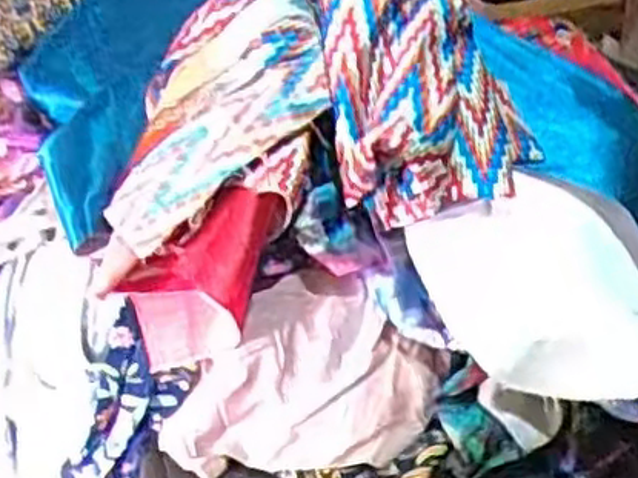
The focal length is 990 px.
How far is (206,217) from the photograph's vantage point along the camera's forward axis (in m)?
0.613

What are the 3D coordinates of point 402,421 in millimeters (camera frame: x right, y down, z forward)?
(53, 116, 629)

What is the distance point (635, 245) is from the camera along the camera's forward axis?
2.101 feet

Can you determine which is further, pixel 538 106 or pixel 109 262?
pixel 538 106

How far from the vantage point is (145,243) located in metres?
0.607

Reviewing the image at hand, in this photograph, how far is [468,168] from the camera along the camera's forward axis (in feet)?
1.987

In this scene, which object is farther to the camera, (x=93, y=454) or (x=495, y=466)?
(x=93, y=454)

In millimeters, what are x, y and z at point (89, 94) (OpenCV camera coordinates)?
(-162, -102, 712)

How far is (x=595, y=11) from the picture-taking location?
1.250 metres

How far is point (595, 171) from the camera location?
0.654 m

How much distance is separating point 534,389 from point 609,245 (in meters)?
0.102

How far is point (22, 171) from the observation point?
27.52 inches

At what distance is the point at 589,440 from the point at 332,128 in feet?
0.865

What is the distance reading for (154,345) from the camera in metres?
0.646

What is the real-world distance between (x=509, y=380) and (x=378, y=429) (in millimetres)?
85

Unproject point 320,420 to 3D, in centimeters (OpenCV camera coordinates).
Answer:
(0.1, 11.4, 62.4)

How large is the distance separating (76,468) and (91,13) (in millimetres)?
352

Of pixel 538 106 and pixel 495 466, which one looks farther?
pixel 538 106

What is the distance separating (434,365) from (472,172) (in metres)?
0.122

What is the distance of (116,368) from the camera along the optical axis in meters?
0.646

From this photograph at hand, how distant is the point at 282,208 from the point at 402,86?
0.347ft
